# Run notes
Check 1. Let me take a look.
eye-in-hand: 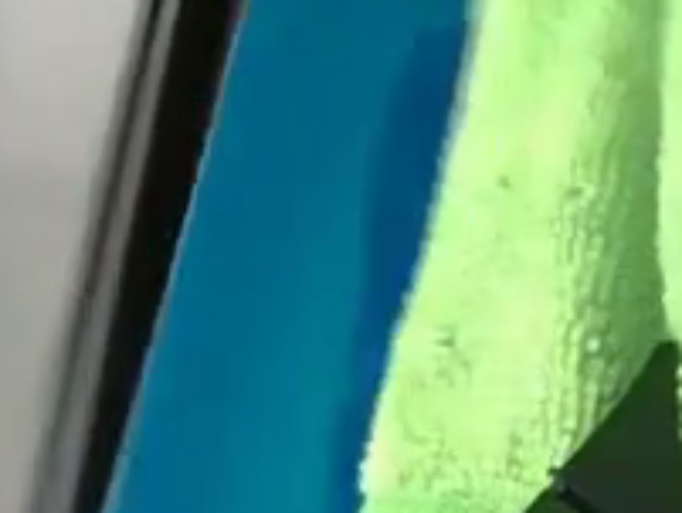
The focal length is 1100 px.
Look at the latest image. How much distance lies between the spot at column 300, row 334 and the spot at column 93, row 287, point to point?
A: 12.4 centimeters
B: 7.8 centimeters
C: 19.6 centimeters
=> A
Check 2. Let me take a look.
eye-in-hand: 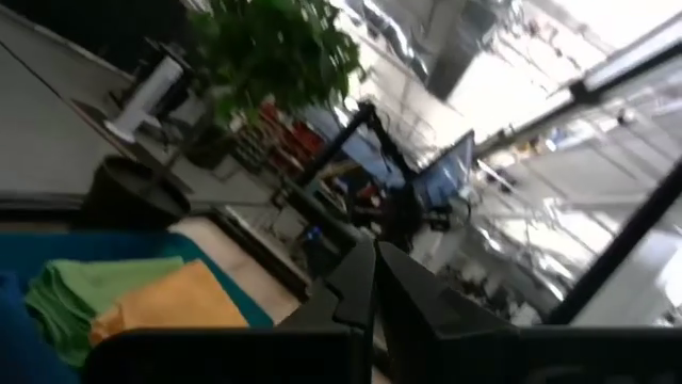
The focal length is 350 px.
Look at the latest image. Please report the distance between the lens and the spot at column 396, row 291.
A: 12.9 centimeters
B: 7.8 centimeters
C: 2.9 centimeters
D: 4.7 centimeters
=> B
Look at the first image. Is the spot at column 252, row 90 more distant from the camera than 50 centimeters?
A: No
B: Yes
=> A
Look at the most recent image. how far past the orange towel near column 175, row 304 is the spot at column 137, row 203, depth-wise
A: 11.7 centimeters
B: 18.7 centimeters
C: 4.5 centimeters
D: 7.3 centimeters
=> A
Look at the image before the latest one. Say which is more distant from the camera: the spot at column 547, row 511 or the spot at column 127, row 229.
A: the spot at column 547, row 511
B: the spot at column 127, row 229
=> B
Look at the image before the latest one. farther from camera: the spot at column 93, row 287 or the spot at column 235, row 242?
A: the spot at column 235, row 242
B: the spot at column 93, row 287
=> B
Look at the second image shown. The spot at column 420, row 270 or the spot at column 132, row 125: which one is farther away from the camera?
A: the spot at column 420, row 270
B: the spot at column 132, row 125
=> B
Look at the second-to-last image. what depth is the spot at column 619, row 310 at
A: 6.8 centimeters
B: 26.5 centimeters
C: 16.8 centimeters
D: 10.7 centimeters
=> D
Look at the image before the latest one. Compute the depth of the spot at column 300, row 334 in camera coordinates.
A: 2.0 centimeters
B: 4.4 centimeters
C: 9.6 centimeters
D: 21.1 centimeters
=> D
